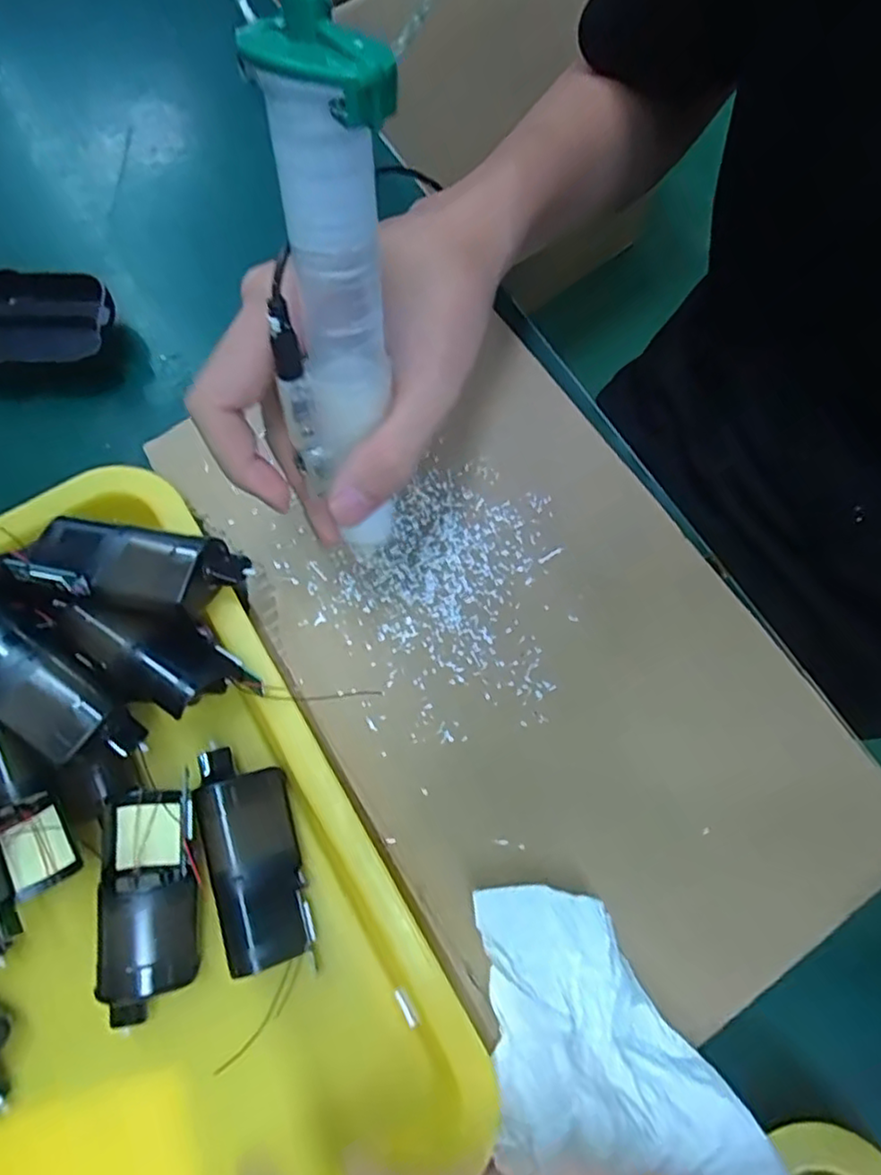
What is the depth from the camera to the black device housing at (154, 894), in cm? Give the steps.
Edges: (146, 789), (137, 1025)
Physical span across the view: about 9.8 cm
Span in the image = sqrt((146 - 137)^2 + (1025 - 789)^2) = 236 px
Focal length: about 650 px
Distance from the camera = focal length * physical span / span in the image = 650 * 9.8 / 236 = 27.0 cm
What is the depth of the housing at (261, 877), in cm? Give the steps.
Edges: (227, 748), (273, 968)
Physical span across the view: about 9.6 cm
Span in the image = sqrt((273 - 227)^2 + (968 - 748)^2) = 225 px
Distance from the camera = focal length * physical span / span in the image = 650 * 9.6 / 225 = 27.7 cm
